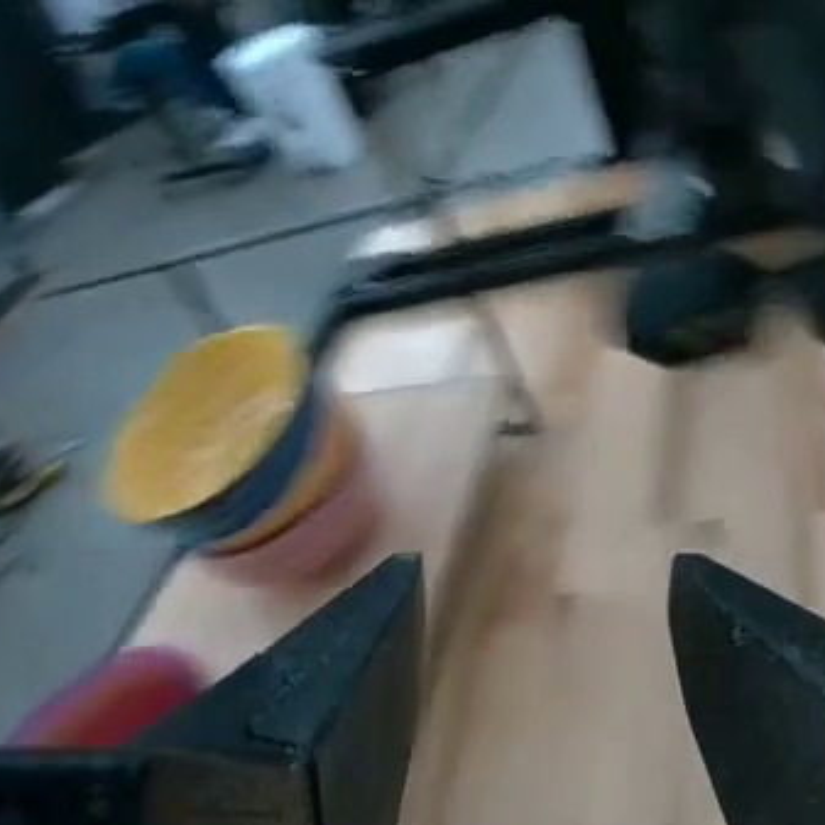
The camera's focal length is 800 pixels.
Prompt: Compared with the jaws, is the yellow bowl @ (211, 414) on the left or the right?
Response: left

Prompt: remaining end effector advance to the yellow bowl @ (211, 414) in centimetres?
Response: 30.9 cm

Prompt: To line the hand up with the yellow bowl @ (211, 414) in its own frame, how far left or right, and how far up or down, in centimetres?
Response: left by 15.4 cm, then down by 7.3 cm

